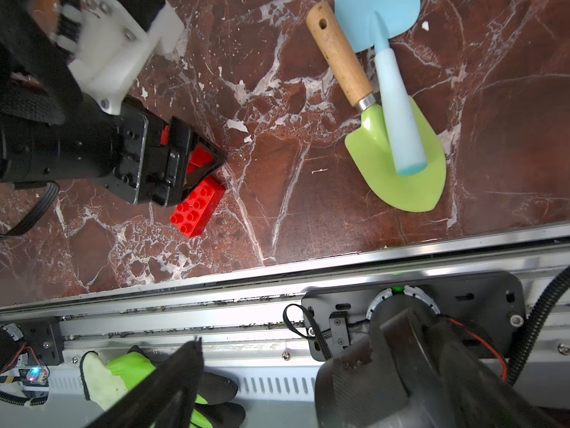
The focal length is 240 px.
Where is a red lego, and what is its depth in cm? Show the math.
Location: (191, 216)
Edge pixels: (180, 229), (219, 185)
Size in the image = sqrt((219 - 180)^2 + (229 - 185)^2) = 59 px
Actual size ≈ 6.4 cm
Distance = focal length * actual size / size in the image = 240 * 6.4 / 59 = 26.0 cm
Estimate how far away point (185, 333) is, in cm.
32.1
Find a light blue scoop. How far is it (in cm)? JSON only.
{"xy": [374, 19], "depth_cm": 21.6}
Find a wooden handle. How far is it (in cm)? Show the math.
Location: (328, 34)
Edge pixels: (326, 60), (350, 47)
Size in the image = sqrt((350 - 326)^2 + (60 - 47)^2) = 27 px
Actual size ≈ 2.2 cm
Distance = focal length * actual size / size in the image = 240 * 2.2 / 27 = 19.6 cm
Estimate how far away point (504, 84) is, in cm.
20.3
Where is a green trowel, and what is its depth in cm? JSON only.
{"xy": [412, 193], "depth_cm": 22.1}
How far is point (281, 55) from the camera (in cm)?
24.9
